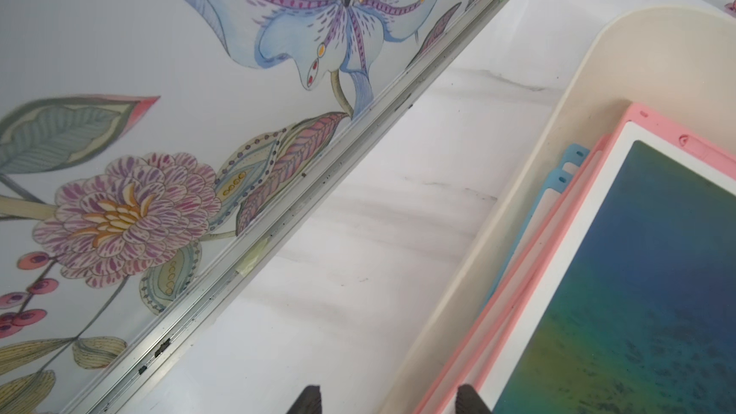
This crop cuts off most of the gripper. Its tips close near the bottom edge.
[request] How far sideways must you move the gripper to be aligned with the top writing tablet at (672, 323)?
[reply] Around 13 cm right.
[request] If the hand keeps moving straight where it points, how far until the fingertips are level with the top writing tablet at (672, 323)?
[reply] 4 cm in the pointing direction.
